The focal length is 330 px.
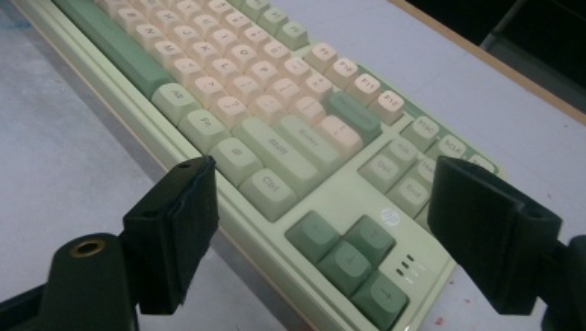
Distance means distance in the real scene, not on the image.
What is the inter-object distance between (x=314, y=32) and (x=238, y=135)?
0.629 ft

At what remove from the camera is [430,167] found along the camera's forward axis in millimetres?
179

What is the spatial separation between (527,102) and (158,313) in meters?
0.411

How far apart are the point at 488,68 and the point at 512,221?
37.8cm

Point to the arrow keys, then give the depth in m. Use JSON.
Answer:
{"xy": [352, 262], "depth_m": 0.136}

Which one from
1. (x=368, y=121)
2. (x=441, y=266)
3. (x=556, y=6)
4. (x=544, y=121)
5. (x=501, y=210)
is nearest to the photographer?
(x=501, y=210)

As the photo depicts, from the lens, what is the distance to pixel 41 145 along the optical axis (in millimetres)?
164

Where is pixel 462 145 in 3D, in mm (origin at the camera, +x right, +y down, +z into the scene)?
(100, -12, 192)

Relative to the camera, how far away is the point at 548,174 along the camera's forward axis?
27.4 cm

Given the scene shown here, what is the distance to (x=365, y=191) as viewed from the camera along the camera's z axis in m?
0.169

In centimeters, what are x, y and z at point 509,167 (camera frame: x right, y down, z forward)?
(17.8, 0.1, 26.5)

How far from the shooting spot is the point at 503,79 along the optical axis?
370 millimetres

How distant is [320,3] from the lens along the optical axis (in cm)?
36.5

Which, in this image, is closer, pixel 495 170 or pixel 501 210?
pixel 501 210

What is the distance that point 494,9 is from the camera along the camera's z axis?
138.4 cm

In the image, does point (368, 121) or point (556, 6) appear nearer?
point (368, 121)

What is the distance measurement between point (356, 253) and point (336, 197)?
3.3cm

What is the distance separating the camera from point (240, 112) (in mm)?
174
